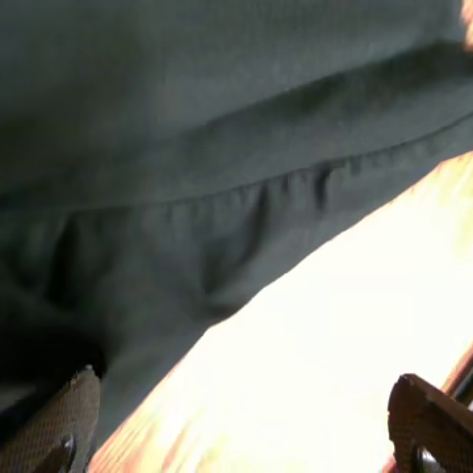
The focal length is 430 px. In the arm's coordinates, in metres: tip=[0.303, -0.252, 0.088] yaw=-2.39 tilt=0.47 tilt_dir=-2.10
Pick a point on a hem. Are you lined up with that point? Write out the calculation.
Hem: pixel (221, 158)
Going straight down, the gripper lands at: (154, 266)
Gap right in the image ≈ 0.027 m
Gap up in the image ≈ 0.039 m
Image right, in the arm's axes = (cos(yaw), sin(yaw)) = (cos(-2.39), sin(-2.39)) = (-0.731, -0.683)
Image up, in the arm's axes = (-sin(yaw), cos(yaw)) = (0.683, -0.731)
Move = gap right × image right + gap up × image up = 0.027 × (-0.731, -0.683) + 0.039 × (0.683, -0.731) = (0.007, -0.047) m
Goal = tip + move = (0.303, -0.252) + (0.007, -0.047) = (0.310, -0.299) m
Distance to move = √(0.007² + (-0.047)²) = 0.048 m
Lined up (within 0.02 m)? 0.048 ≥ 0.02, so no
